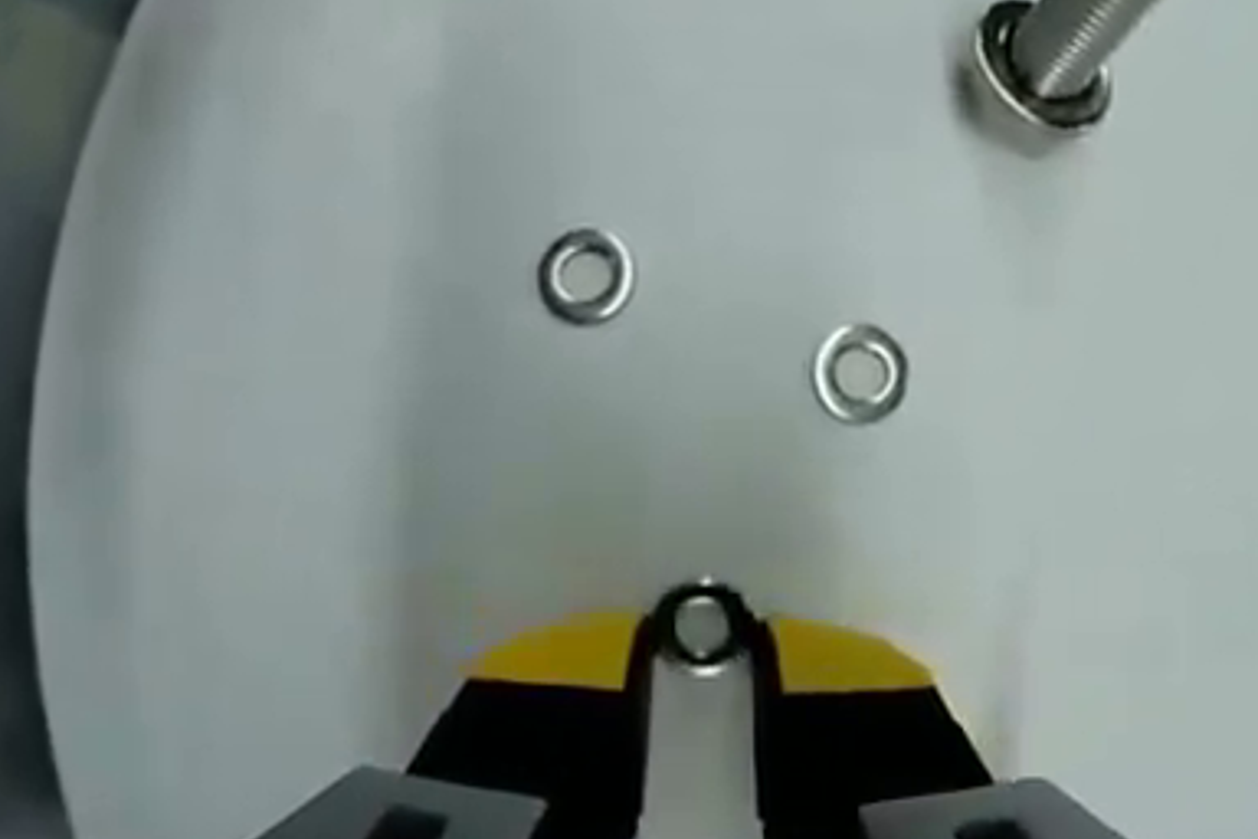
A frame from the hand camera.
The small washer located at column 588, row 240 has a width of 1.9 centimetres.
The small washer located at column 588, row 240 and the large bolt located at column 1036, row 57 sit about 10.1 centimetres from each other.
